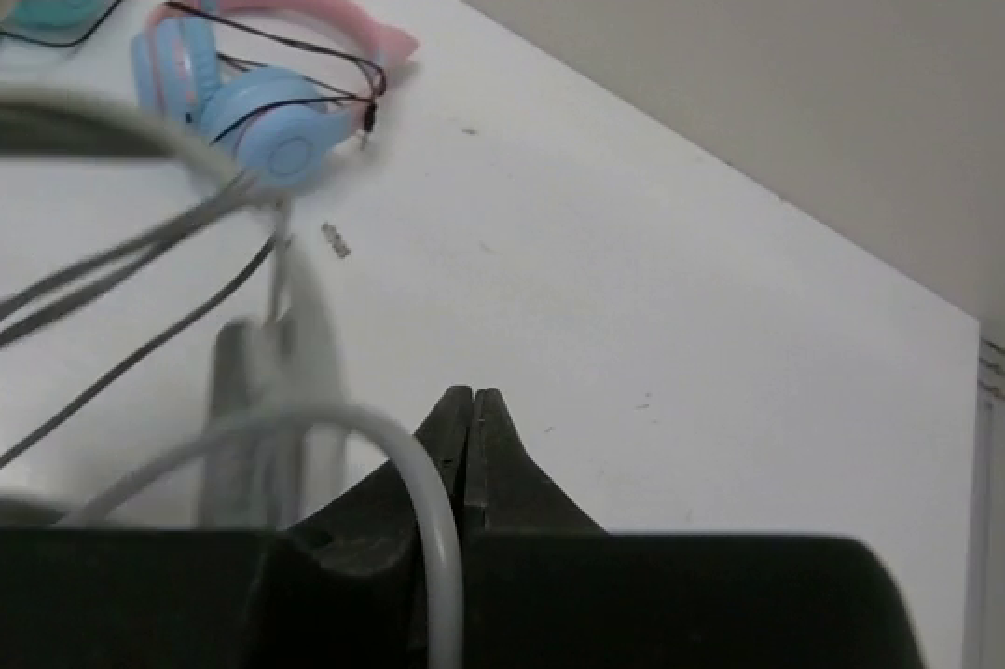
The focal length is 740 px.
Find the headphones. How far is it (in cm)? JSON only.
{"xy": [271, 118], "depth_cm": 47.5}
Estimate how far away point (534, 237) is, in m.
0.591
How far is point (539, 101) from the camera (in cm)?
67.1
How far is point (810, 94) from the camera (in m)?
0.625
